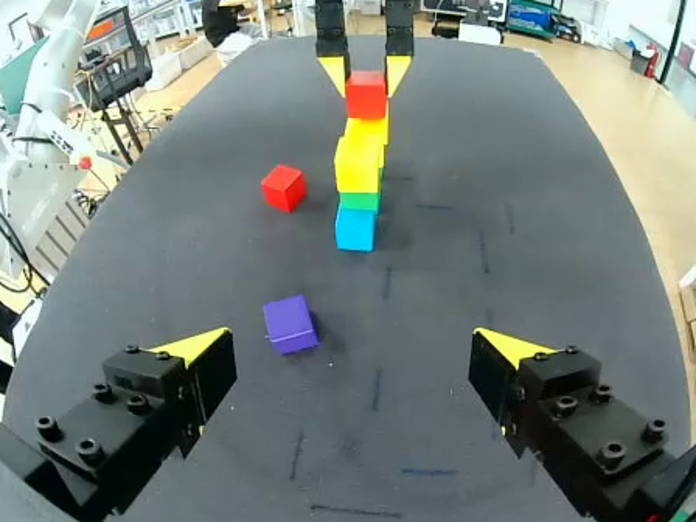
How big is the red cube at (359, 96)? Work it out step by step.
Real span ~ 3.2 cm
Endpoints: (345, 96), (386, 96)
Apparent span = 386 - 345 = 41 px
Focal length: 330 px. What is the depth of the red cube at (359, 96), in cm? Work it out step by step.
Depth = focal length * real span / apparent span = 330 * 3.2 / 41 = 25.8 cm
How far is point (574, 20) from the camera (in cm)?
295.7
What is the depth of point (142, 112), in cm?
220.2
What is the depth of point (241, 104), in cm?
48.0
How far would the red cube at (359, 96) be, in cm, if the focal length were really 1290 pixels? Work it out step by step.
Depth = focal length * real span / apparent span = 1290 * 3.2 / 41 = 100.7 cm
